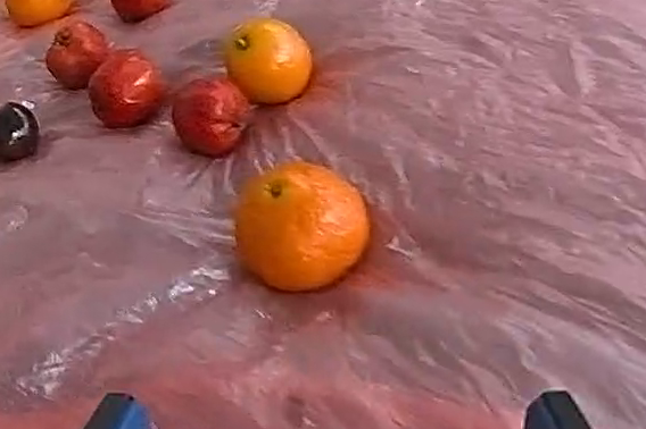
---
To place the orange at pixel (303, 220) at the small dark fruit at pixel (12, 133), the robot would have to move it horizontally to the left in the image.
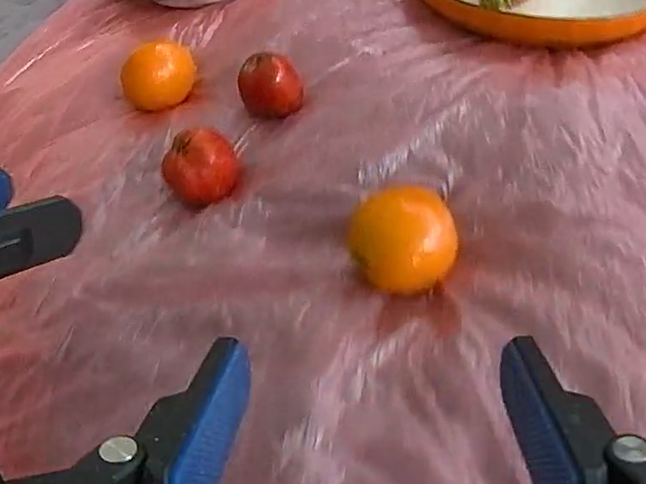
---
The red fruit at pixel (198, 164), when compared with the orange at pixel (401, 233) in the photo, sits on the left.
